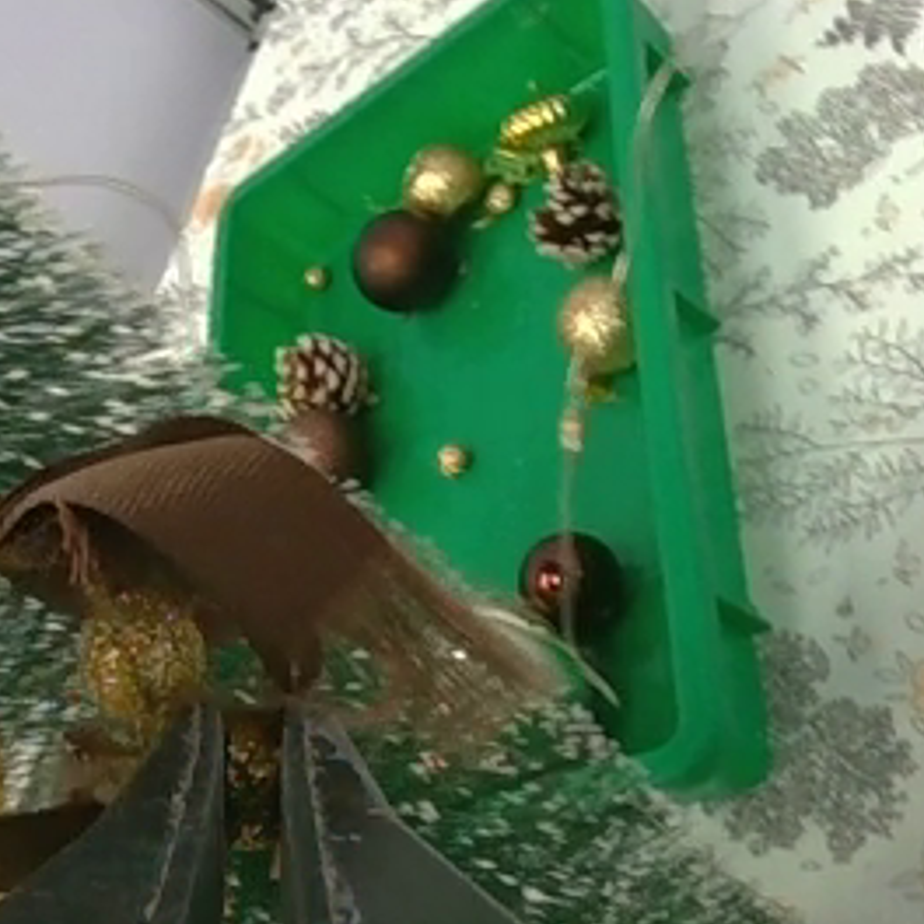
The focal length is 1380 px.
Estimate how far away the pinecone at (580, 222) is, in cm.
53.5
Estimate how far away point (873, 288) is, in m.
0.475
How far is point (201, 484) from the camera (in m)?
0.152
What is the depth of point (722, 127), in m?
0.555
